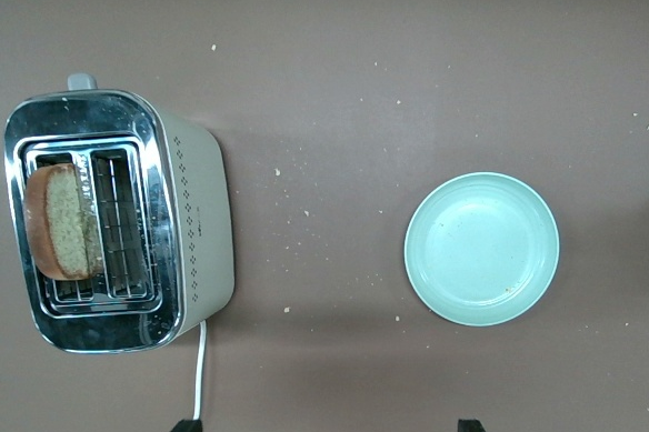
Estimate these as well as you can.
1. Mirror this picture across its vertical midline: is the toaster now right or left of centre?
right
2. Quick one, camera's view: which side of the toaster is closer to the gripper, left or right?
right
